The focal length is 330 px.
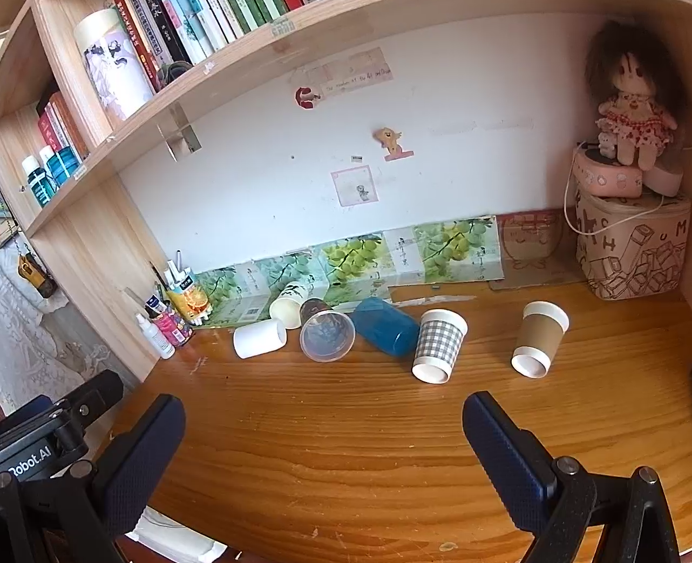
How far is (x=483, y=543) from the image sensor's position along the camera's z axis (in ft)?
0.802

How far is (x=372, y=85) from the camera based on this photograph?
1.539 feet

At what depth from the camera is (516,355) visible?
379mm

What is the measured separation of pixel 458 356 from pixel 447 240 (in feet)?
0.771

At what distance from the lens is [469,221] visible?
0.568 metres

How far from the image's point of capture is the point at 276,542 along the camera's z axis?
0.311 m

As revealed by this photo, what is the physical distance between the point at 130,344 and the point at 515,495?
83.0 centimetres

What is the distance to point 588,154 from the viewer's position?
0.387 metres

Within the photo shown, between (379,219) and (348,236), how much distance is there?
75 mm

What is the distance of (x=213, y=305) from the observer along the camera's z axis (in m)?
0.865

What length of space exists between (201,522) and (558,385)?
20.95 inches

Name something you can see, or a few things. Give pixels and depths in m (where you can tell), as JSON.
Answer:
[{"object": "brown cup", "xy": [540, 338], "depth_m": 0.371}, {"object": "doll", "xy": [635, 126]}, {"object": "checked cup", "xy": [439, 345], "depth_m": 0.426}]

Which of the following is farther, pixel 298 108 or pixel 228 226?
pixel 228 226

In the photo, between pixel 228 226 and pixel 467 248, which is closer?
pixel 467 248

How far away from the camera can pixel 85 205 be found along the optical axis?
58.2 cm

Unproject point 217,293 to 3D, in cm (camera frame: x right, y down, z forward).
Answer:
(-34.6, 2.9, 85.3)

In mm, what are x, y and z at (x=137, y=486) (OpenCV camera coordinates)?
(-57, 56, 65)

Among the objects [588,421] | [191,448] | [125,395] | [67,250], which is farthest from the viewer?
[125,395]
